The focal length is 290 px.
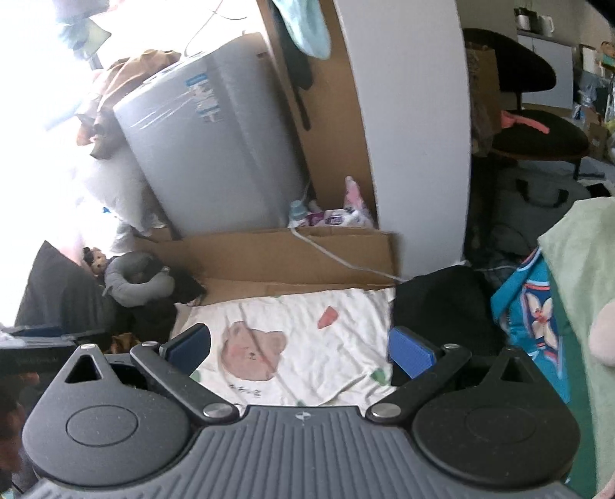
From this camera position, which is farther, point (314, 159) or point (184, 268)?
point (184, 268)

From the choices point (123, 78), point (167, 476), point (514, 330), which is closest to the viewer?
point (167, 476)

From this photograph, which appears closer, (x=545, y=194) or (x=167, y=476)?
(x=167, y=476)

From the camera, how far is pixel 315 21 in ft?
1.782

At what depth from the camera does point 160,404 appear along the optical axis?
0.056 meters

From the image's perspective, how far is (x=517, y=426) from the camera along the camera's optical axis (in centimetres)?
4.3

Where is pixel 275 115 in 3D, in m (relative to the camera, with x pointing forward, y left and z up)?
(0.835, 0.108, 0.480)

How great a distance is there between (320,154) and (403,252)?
0.422 m

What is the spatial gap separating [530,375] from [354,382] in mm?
674

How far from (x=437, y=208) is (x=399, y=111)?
0.264 metres

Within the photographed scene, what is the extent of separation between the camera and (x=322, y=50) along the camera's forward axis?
623 millimetres

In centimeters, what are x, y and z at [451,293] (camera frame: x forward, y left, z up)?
(65.6, -36.1, -7.7)

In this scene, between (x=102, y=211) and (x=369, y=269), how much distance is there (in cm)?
99.3

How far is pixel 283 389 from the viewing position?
28.20 inches

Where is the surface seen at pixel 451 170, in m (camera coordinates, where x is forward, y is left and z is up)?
(0.575, -0.328, 0.214)

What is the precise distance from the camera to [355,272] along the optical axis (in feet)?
2.802

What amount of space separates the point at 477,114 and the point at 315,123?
0.495m

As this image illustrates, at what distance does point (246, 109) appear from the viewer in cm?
69.7

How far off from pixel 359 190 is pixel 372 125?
1.260 feet

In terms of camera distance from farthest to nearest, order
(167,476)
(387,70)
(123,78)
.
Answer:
(123,78) → (387,70) → (167,476)

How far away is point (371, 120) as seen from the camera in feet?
1.786

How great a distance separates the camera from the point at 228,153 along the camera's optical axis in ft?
2.403
